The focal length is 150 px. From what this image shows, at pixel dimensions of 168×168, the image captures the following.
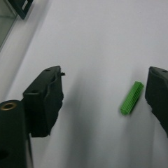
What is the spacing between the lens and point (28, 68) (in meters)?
0.125

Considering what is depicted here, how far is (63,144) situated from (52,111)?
0.033 metres

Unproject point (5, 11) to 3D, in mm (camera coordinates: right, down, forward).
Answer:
(-64, -60, 129)

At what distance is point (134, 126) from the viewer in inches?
3.91

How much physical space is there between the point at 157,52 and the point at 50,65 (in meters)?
0.088

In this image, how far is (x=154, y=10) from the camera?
137 mm

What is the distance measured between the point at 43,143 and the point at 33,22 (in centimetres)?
10.9

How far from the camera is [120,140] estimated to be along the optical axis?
0.317 feet

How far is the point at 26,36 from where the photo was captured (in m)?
0.139

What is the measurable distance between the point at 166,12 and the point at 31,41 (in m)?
0.126

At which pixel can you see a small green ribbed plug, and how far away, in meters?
(132, 98), 0.105 meters

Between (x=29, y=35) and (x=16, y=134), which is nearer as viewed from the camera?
(x=16, y=134)

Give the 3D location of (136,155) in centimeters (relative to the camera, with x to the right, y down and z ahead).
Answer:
(3.3, 4.5, 9.2)

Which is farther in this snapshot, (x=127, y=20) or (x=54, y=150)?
(x=127, y=20)

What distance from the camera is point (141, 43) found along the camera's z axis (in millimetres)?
124

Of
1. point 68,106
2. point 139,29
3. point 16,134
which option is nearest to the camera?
point 16,134

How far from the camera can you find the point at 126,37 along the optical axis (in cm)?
12.8

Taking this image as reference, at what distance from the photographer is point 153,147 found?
0.093 metres
